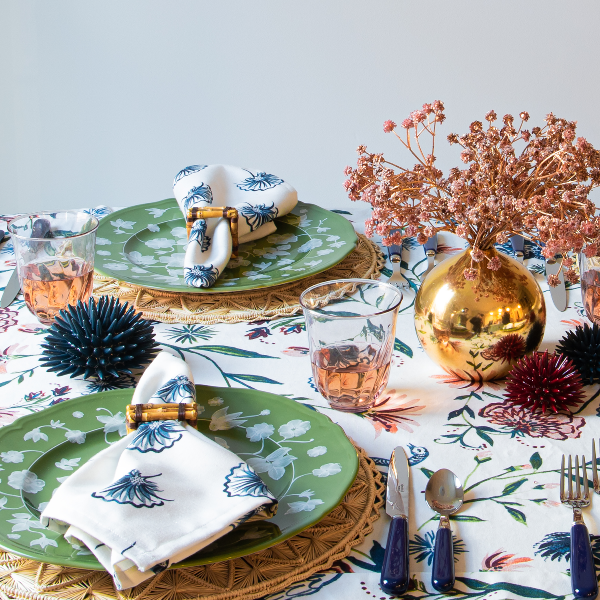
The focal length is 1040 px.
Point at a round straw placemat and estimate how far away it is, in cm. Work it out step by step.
Location: (239, 301)
Endpoints: (95, 296), (379, 272)
Size in the image = sqrt((379 - 95)^2 + (296 - 272)^2) = 285 px
Real size: about 34.8 cm
Distance from the camera = focal length * real size / size in the image = 1040 * 34.8 / 285 = 127.0 cm
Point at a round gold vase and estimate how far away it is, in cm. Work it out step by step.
Location: (479, 316)
Endpoints: (415, 325), (545, 308)
Size in the image = sqrt((545 - 415)^2 + (325 - 308)^2) = 131 px
Real size: about 13.4 cm
Distance from the camera = focal length * real size / size in the image = 1040 * 13.4 / 131 = 106.4 cm
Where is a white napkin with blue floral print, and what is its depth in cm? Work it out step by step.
Location: (158, 489)
Endpoints: (87, 547), (212, 441)
Size in the image = sqrt((212 - 87)^2 + (547 - 441)^2) = 164 px
Real size: about 13.1 cm
Distance from the camera = focal length * real size / size in the image = 1040 * 13.1 / 164 = 83.1 cm
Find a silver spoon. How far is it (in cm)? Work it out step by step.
Location: (445, 506)
Endpoints: (443, 591), (444, 469)
Size in the image = sqrt((444 - 443)^2 + (591 - 469)^2) = 122 px
Real size: about 10.3 cm
Distance from the camera = focal length * real size / size in the image = 1040 * 10.3 / 122 = 87.8 cm
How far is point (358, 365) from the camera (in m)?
1.032
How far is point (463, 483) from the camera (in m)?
0.915
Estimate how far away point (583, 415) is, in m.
1.014
